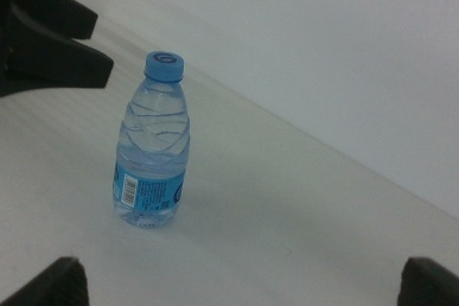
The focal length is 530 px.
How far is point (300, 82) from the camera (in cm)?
70.1
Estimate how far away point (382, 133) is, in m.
0.649
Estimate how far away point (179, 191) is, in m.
0.493
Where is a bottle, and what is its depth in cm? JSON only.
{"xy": [153, 136], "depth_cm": 44.3}
